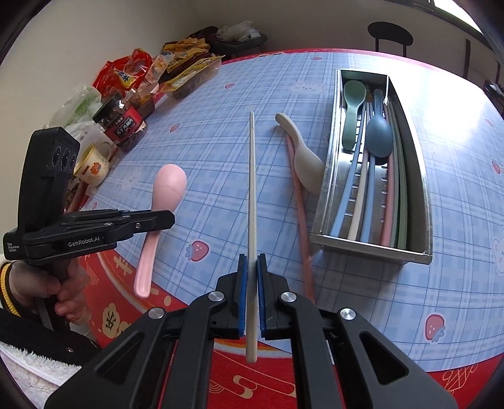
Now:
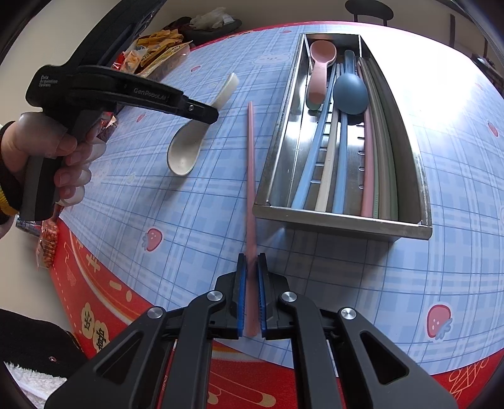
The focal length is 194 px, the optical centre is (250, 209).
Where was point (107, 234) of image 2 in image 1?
[142, 240]
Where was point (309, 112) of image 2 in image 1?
[344, 151]
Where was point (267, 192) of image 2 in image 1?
[321, 224]
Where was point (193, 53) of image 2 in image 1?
[224, 67]
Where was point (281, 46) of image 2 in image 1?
[314, 74]
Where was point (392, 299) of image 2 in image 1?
[399, 308]
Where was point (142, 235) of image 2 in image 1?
[185, 245]
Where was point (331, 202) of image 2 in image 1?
[360, 232]
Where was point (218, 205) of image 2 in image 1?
[266, 227]
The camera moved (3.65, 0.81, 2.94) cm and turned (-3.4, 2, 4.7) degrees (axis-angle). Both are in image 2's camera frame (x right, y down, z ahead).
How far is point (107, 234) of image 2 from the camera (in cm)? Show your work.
In image 1: (142, 240)
Lens distortion: too large to triangulate
Depth ≈ 20.9 cm
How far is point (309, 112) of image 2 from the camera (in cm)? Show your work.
In image 1: (344, 151)
Lens distortion: too large to triangulate
Depth ≈ 16.7 cm
